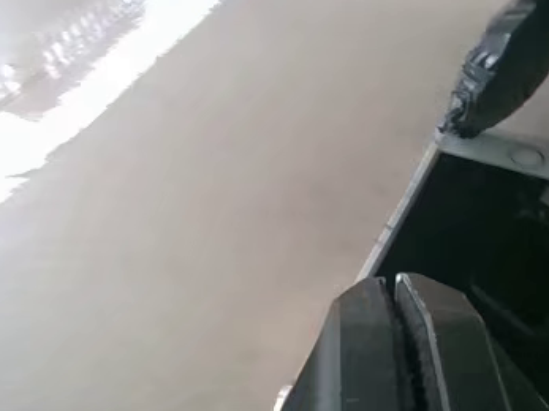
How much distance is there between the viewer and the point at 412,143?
0.189 m

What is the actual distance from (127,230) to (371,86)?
3.82 inches

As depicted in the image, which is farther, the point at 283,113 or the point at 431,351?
the point at 283,113

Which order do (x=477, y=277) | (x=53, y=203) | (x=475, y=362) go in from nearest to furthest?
(x=475, y=362) → (x=477, y=277) → (x=53, y=203)

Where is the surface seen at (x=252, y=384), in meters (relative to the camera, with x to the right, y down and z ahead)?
(-0.005, 0.038, 0.129)

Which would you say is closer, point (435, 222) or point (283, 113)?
point (435, 222)

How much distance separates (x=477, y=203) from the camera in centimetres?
16.7

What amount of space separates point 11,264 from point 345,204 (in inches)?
3.43

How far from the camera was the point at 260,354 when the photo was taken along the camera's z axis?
134mm

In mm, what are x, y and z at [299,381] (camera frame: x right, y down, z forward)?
(3, 20, 69)

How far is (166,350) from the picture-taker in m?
0.138

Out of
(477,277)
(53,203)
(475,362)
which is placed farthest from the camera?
(53,203)

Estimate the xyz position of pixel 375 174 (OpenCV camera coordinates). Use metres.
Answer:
(0.029, -0.009, 0.179)

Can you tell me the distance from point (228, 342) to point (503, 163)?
0.098 m

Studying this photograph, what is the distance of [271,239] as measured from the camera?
0.162 meters

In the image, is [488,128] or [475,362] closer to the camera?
[475,362]

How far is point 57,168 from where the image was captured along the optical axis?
0.192 m

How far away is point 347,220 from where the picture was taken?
16.5cm

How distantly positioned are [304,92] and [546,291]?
0.353ft

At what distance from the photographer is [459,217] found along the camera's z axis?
16.3 cm

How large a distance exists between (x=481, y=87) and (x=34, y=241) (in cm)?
12.8

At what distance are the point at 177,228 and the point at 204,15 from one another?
0.124 metres

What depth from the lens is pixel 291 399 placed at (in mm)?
67
